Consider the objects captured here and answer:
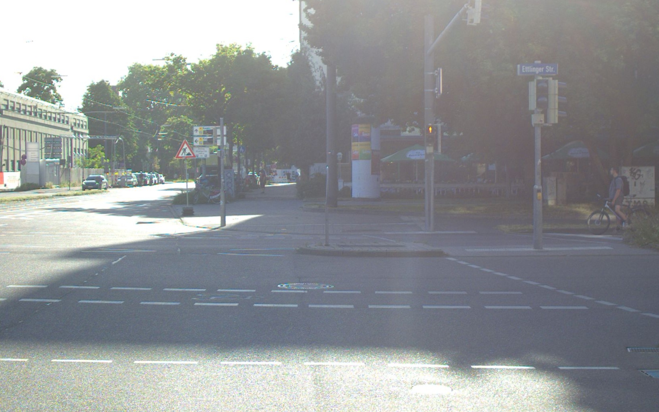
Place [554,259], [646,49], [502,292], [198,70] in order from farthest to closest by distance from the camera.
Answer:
[198,70]
[646,49]
[554,259]
[502,292]

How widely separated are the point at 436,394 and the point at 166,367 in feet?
7.77

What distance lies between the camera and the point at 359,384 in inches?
415

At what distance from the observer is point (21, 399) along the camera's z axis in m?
9.48

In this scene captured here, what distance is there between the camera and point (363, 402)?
9652 mm

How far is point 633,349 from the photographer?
510 inches

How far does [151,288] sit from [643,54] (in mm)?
28213

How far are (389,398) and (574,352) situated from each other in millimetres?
3277

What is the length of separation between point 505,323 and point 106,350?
4.74 meters

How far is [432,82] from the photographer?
45.2 metres

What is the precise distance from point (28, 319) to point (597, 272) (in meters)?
9.91

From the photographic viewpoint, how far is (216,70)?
76.4 meters

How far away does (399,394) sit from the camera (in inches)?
395

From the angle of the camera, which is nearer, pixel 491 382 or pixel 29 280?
pixel 491 382

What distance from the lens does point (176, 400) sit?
32.2 feet

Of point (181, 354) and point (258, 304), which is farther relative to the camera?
point (258, 304)

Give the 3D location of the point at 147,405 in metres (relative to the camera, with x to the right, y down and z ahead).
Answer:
(-1.24, 1.35, 9.38)

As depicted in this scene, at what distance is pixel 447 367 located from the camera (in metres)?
11.6

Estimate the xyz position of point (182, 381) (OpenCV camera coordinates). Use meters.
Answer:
(-1.12, 1.32, 10.46)

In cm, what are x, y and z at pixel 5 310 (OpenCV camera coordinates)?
(-361, 116, 1532)

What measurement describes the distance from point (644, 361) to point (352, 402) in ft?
11.7

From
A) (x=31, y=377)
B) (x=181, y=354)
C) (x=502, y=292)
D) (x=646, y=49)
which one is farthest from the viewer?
(x=646, y=49)

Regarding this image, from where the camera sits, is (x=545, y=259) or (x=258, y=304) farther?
(x=545, y=259)
